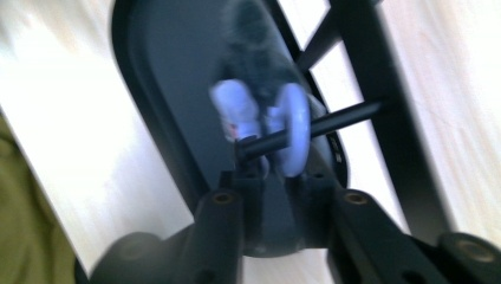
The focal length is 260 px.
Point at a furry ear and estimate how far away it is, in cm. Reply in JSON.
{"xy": [247, 21], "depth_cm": 24.1}
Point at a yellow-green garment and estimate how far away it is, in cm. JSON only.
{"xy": [37, 256], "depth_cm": 33.8}
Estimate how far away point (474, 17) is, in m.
0.235
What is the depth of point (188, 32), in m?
0.250
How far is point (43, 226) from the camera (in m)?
0.338
